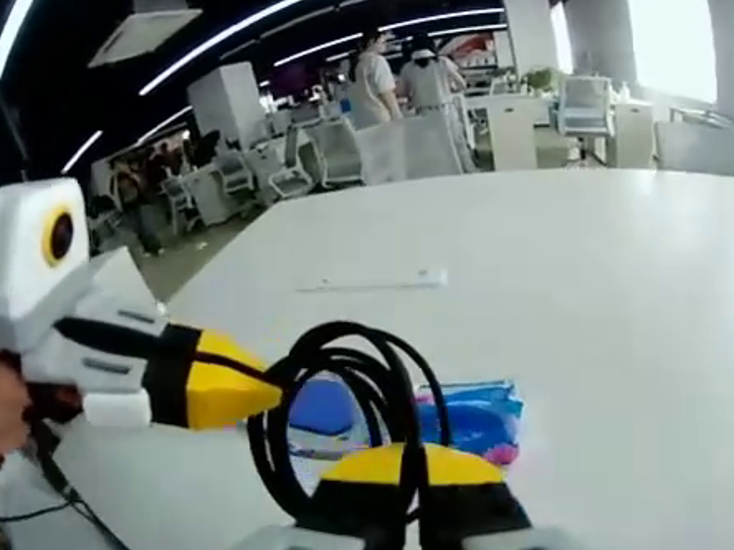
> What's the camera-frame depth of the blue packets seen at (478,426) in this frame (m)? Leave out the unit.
0.32
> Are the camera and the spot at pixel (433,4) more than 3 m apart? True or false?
true
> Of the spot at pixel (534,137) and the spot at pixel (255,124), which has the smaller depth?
spot at pixel (534,137)
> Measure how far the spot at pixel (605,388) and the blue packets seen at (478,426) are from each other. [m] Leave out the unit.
0.16
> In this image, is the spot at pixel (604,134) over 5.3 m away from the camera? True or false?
false
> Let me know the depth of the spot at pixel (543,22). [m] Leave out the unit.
3.64
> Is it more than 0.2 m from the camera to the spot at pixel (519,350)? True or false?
true
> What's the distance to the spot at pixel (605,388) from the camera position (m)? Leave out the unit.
0.31
